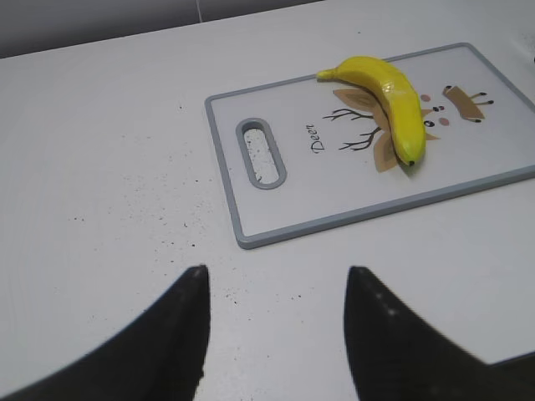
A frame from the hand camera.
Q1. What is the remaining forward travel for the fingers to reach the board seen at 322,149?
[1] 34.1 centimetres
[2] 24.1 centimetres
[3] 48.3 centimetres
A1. [1] 34.1 centimetres

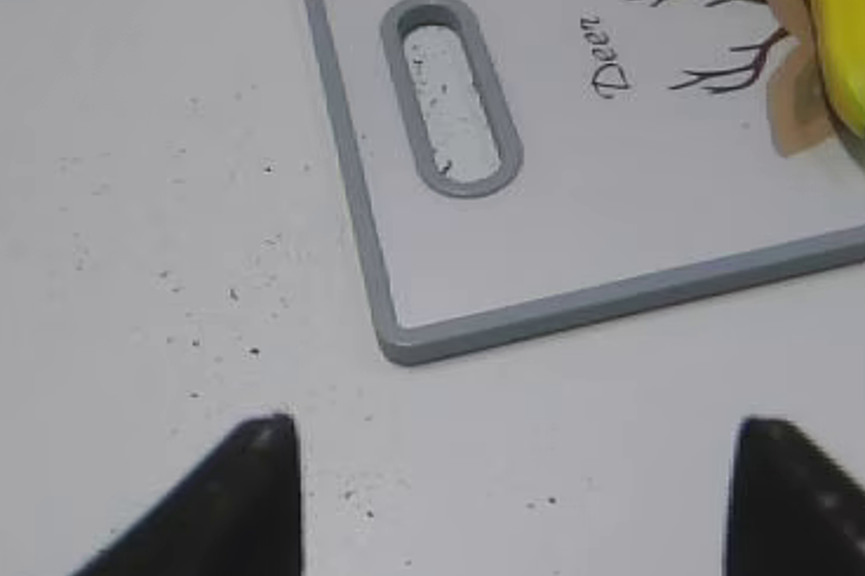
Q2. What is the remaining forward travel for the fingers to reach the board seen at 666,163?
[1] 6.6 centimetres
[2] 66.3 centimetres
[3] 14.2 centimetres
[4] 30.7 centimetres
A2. [4] 30.7 centimetres

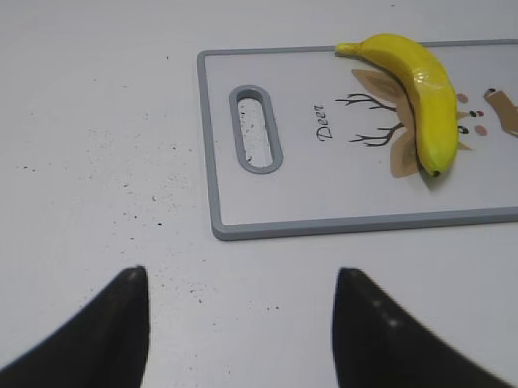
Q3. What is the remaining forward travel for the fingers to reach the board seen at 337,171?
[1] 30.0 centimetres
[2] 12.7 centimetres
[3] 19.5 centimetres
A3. [1] 30.0 centimetres

